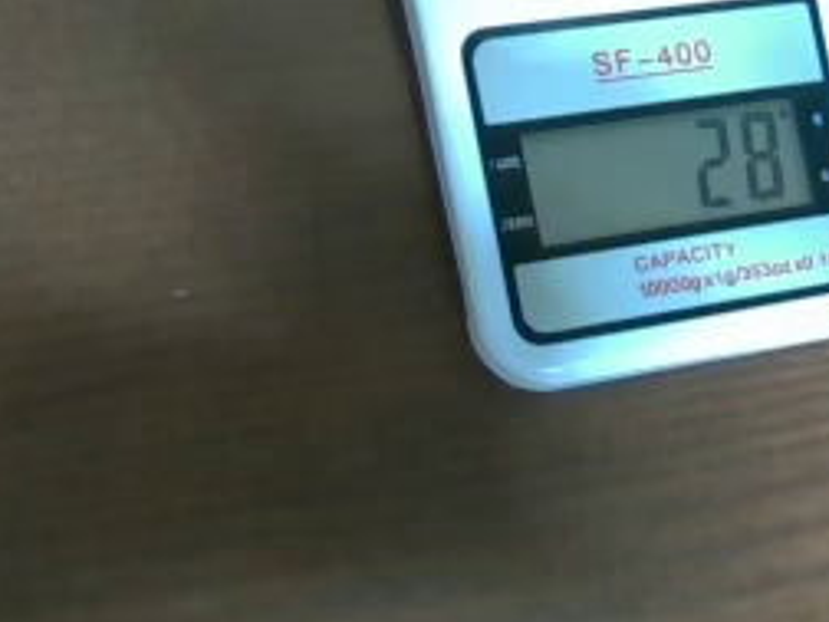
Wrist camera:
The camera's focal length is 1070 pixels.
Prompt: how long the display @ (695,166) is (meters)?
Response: 0.051 meters

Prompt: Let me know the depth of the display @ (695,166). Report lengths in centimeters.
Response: 18.9 centimeters

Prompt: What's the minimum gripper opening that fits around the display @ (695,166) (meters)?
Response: 0.019 meters

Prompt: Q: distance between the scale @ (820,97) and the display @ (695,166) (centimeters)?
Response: 2.8 centimeters

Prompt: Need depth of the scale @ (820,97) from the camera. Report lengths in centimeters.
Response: 19.4 centimeters

